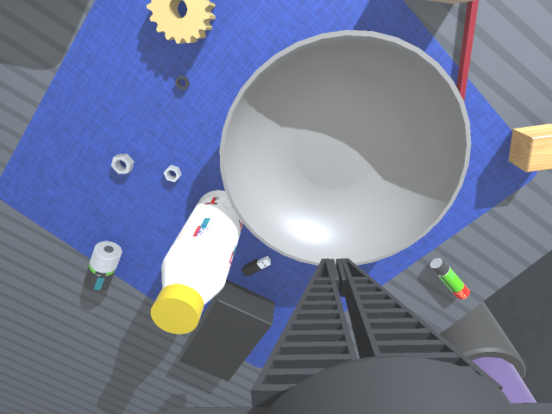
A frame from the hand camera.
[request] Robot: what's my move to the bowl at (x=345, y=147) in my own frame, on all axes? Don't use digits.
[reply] right three centimetres / up two centimetres / forward fourteen centimetres
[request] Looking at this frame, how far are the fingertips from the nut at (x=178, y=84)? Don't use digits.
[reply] twenty centimetres
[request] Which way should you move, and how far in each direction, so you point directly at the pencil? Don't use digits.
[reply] right eleven centimetres / up ten centimetres
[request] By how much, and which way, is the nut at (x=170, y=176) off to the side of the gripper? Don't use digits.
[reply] left thirteen centimetres
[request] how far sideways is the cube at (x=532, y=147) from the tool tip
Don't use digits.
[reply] right sixteen centimetres
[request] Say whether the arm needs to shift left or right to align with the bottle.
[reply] left
